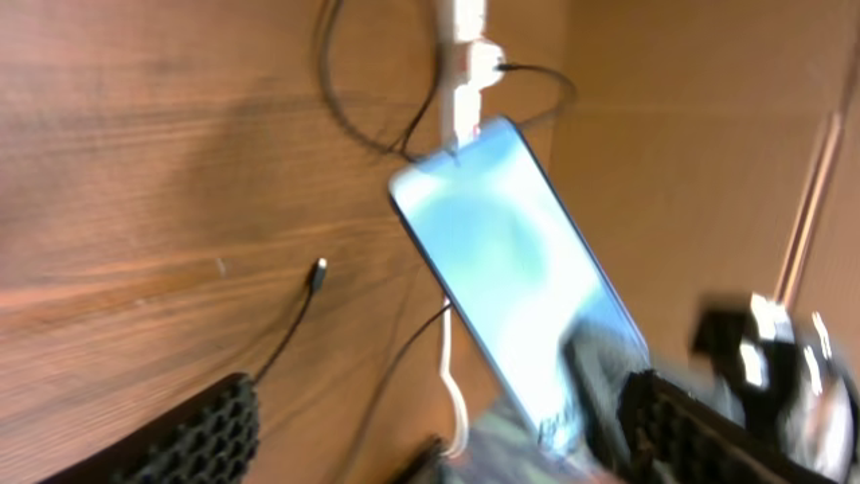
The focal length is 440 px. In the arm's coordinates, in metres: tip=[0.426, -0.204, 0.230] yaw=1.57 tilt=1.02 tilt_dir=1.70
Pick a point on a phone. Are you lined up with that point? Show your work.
Phone: pixel (497, 237)
Where the gripper would land if lowered straight down: (14, 216)
Offset right in the picture ≈ 0.124 m
Offset up in the picture ≈ -0.005 m
Picture right, in the arm's axes = (cos(yaw), sin(yaw)) = (cos(1.57), sin(1.57)) = (0.001, 1.000)
Picture up, in the arm's axes = (-sin(yaw), cos(yaw)) = (-1.000, 0.001)
Move = offset right * picture right + offset up * picture up = 0.124 * (0.001, 1.000) + (-0.005) * (-1.000, 0.001) = (0.005, 0.124) m
New position = tip + move = (0.426, -0.204) + (0.005, 0.124) = (0.431, -0.080) m
Length of the move = sqrt(0.005^2 + 0.124^2) = 0.124 m
Lined up (within 0.02 m)? 0.124 >= 0.02, so no
